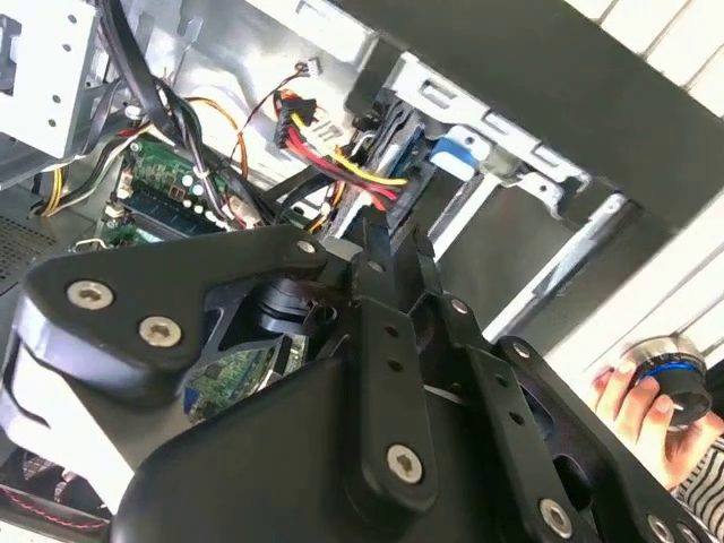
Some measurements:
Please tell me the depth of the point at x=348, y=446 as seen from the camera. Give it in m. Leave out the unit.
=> 0.067
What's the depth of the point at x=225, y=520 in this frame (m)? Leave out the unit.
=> 0.053
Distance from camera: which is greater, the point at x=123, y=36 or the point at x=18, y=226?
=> point at x=18, y=226
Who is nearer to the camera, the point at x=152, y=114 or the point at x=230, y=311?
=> point at x=230, y=311
